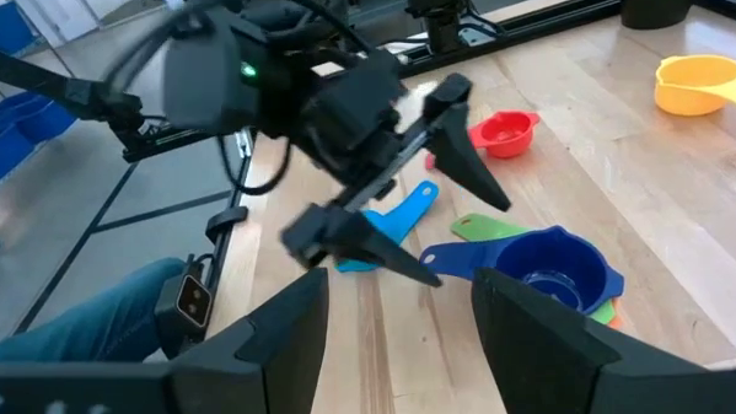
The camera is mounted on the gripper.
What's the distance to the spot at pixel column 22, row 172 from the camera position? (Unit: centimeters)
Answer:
~321cm.
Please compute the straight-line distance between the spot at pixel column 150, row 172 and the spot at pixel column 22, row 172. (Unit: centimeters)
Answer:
~153cm.
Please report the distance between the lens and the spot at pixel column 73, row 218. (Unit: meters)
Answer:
~2.42m.
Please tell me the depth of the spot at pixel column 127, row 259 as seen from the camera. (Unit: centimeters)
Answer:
~193cm.
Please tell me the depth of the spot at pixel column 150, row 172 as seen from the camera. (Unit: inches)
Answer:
~102in.
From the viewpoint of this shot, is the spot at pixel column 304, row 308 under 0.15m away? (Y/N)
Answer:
Y.
